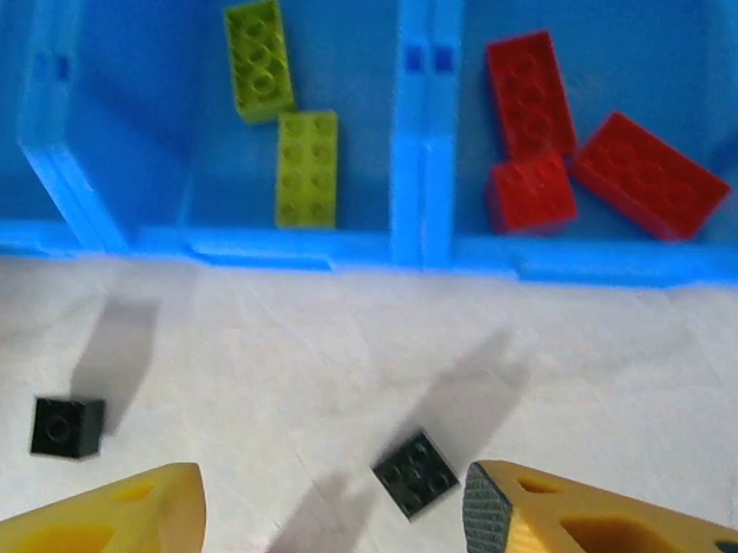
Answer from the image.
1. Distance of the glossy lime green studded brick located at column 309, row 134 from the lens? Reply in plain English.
Seen from the camera, the glossy lime green studded brick located at column 309, row 134 lies at a depth of 29.3 cm.
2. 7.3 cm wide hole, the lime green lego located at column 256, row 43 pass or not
yes
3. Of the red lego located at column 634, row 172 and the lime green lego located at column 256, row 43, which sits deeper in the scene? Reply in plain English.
Comparing the lime green lego located at column 256, row 43 and the red lego located at column 634, row 172, the more distant object is the lime green lego.
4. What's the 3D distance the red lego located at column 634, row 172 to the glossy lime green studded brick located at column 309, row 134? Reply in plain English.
From the red lego located at column 634, row 172 to the glossy lime green studded brick located at column 309, row 134 it is 16.1 cm.
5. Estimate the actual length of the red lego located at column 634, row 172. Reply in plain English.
The span of the red lego located at column 634, row 172 along its longest direction is 6.2 cm.
